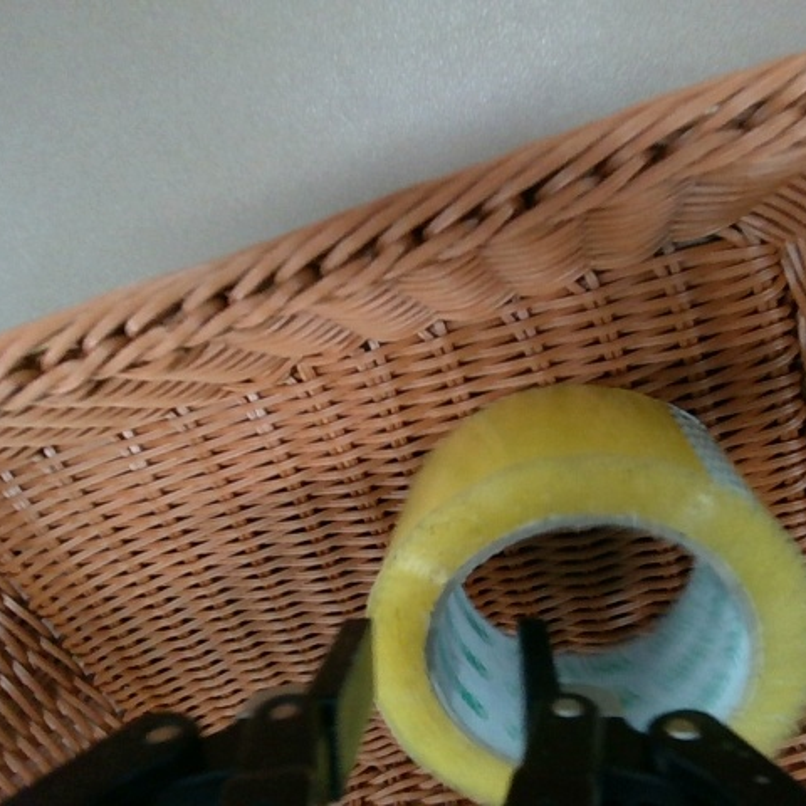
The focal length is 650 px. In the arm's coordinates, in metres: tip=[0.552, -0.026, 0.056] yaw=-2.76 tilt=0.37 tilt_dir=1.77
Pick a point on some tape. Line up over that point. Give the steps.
Tape: at (558, 460)
Spot straight below the gripper: (443, 655)
Error right in the image ≈ 0.028 m
Error up in the image ≈ 0.053 m
Image right, in the arm's axes = (cos(yaw), sin(yaw)) = (cos(-2.76), sin(-2.76)) = (-0.928, -0.372)
Image up, in the arm's axes = (-sin(yaw), cos(yaw)) = (0.372, -0.928)
Move = error right * image right + error up * image up = 0.028 * (-0.928, -0.372) + 0.053 * (0.372, -0.928) = (-0.006, -0.060) m
New position = tip + move = (0.552, -0.026) + (-0.006, -0.060) = (0.546, -0.086) m
Distance to move = sqrt((-0.006)^2 + (-0.060)^2) = 0.060 m
Already lined up (within 0.02 m)? 0.060 >= 0.02, so no
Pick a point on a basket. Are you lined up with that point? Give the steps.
Basket: at (771, 251)
Spot straight below the gripper: (443, 655)
Error right in the image ≈ 0.084 m
Error up in the image ≈ 0.090 m
Image right, in the arm's axes = (cos(yaw), sin(yaw)) = (cos(-2.76), sin(-2.76)) = (-0.928, -0.372)
Image up, in the arm's axes = (-sin(yaw), cos(yaw)) = (0.372, -0.928)
Move = error right * image right + error up * image up = 0.084 * (-0.928, -0.372) + 0.090 * (0.372, -0.928) = (-0.044, -0.115) m
New position = tip + move = (0.552, -0.026) + (-0.044, -0.115) = (0.508, -0.141) m
Distance to move = sqrt((-0.044)^2 + (-0.115)^2) = 0.123 m
Lined up (within 0.02 m)? 0.123 >= 0.02, so no
